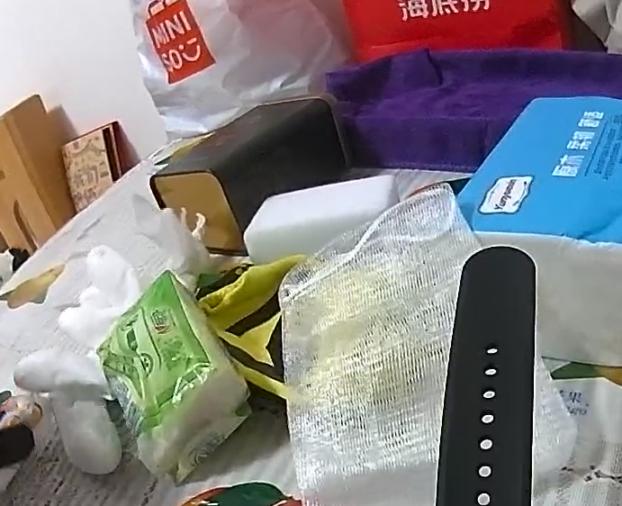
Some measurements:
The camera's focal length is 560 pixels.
Judge whether point x=229, y=77 lies more than 10 inches away from the camera.
[A] Yes [B] No
[A]
Does point x=256, y=134 appear closer to the camera than point x=356, y=235 in this picture?
[A] Yes [B] No
[B]
Which has the larger distance to the camera, point x=283, y=359 or point x=524, y=402?
[A] point x=283, y=359 [B] point x=524, y=402
[A]
In the actual world, point x=181, y=95 is how far from point x=356, y=235?
[A] 6 inches [B] 11 inches [C] 3 inches [D] 20 inches
[D]
